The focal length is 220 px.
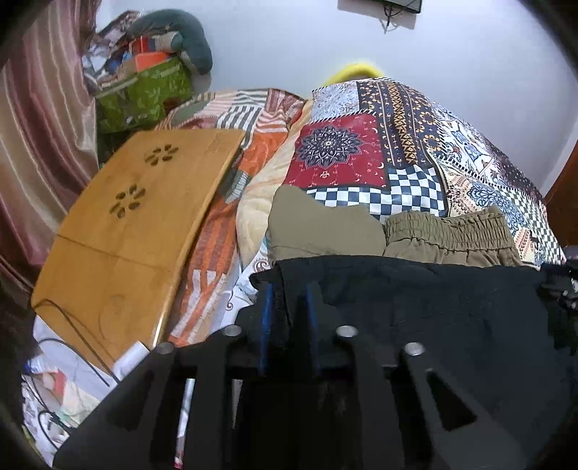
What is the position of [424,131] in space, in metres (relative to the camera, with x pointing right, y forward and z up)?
(0.272, 0.358, 0.209)

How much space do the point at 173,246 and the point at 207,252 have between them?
5.6 cm

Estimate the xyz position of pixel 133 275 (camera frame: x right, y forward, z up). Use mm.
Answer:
(-214, 244, -57)

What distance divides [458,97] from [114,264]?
1.727m

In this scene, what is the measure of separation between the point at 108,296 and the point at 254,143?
47.7 centimetres

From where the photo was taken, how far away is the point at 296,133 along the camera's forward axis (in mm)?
464

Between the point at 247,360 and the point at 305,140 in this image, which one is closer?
the point at 247,360

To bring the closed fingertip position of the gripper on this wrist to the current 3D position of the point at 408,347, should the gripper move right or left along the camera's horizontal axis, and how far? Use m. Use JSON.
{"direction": "right", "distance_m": 0.041}

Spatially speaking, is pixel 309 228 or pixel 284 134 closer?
pixel 309 228

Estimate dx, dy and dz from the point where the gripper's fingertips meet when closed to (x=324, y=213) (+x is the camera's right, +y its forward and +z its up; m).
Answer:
(0.032, 0.076, 0.053)

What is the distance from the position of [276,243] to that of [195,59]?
1332mm

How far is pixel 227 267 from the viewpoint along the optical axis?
308 millimetres

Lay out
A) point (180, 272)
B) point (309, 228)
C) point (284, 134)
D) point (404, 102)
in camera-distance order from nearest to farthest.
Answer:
1. point (309, 228)
2. point (180, 272)
3. point (404, 102)
4. point (284, 134)

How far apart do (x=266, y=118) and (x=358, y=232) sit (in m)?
0.521

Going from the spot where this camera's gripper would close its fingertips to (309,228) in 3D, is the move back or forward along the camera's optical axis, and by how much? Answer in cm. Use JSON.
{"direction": "forward", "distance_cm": 5.8}

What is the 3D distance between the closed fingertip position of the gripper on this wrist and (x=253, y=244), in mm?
132

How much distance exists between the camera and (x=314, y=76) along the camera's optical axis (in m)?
1.042

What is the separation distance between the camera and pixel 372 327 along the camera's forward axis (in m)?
0.122

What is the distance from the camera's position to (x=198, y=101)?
637mm

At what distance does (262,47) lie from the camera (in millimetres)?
918

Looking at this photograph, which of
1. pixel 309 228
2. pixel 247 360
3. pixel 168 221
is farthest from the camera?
pixel 168 221

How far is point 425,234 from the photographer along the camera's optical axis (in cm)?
21.6

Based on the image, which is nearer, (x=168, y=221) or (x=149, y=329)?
(x=149, y=329)

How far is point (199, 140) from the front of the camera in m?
0.432

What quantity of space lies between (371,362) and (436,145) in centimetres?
44.5

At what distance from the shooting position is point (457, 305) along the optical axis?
4.75 inches

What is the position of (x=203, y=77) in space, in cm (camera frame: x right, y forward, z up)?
(-55.0, 107.6, 98.6)
